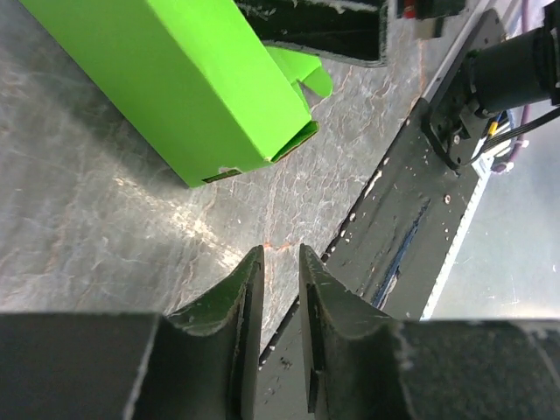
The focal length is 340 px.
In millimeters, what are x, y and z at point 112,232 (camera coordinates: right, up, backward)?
(-81, -10, -161)

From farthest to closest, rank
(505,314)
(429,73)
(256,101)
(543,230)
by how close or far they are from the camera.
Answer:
(543,230), (505,314), (429,73), (256,101)

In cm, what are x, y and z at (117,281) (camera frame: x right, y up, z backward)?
(-7.9, -3.3, -16.1)

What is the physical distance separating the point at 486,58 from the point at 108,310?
361 mm

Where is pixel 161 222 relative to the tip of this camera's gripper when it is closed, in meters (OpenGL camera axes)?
(-0.061, 0.013, -0.025)

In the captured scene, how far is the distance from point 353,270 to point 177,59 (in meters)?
0.187

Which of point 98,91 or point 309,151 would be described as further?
point 309,151

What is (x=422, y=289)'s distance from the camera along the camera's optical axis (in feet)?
0.955

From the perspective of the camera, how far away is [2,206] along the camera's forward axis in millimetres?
138

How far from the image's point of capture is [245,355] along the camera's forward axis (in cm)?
8.1

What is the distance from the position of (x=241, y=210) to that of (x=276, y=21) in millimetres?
101

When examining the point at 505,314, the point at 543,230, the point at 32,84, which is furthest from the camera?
the point at 543,230

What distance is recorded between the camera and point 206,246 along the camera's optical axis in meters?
0.187

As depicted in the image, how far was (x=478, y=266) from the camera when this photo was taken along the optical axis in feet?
1.144

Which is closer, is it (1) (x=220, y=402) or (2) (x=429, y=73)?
(1) (x=220, y=402)

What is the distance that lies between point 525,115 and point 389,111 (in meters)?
0.251

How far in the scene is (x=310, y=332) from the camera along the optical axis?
9.0cm

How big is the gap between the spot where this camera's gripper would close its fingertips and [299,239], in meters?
0.075

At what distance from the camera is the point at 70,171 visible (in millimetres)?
152

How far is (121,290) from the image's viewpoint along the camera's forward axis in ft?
0.532

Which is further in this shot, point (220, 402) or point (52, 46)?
point (52, 46)

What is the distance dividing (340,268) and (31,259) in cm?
17.7

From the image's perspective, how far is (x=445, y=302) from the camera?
313 mm

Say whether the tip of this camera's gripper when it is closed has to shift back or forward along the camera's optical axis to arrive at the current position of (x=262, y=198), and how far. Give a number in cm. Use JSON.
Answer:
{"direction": "forward", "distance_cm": 5.9}

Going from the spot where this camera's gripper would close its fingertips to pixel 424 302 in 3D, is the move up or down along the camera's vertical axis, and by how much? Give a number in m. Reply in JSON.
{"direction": "down", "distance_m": 0.059}

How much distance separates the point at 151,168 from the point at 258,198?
0.063 m

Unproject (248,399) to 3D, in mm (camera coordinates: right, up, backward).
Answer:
(-10, -51, -92)
